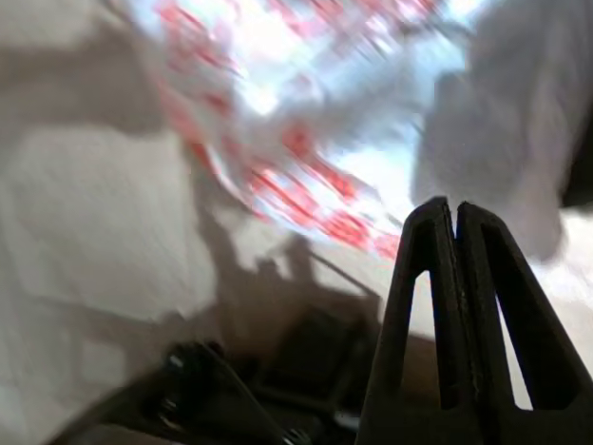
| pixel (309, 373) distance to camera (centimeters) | 57.9 |
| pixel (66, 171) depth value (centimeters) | 76.5 |
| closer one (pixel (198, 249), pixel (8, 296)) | pixel (198, 249) |
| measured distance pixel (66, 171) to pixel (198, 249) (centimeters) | 17.7 |
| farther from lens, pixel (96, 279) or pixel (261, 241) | pixel (96, 279) |
